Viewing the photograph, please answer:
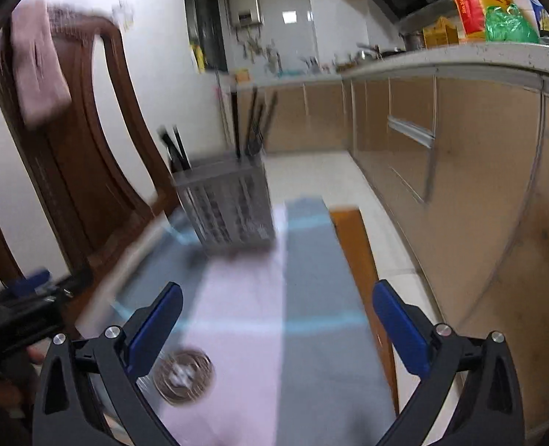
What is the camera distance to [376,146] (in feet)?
3.885

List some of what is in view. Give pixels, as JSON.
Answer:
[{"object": "carved dark wooden chair", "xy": [80, 156]}]

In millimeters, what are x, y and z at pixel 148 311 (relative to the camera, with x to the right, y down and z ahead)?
(-54, 38, 81)

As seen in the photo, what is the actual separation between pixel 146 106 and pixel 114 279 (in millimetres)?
968

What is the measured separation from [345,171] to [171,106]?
1.367 m

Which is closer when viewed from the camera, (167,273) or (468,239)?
(167,273)

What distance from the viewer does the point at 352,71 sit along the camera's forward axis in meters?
1.342

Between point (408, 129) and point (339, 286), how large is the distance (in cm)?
75.1

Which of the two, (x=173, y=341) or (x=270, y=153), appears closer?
(x=173, y=341)

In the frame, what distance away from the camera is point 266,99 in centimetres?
198.4

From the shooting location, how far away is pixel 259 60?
2149 millimetres

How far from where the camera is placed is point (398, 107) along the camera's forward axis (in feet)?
2.512

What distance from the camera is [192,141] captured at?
1390 mm

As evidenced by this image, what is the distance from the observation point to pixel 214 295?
319 millimetres

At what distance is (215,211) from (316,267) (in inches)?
6.87

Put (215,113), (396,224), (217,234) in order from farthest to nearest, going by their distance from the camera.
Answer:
(215,113)
(396,224)
(217,234)

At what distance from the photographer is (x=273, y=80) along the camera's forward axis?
6.135 feet

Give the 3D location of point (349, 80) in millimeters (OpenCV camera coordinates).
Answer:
(612, -1160, 1516)
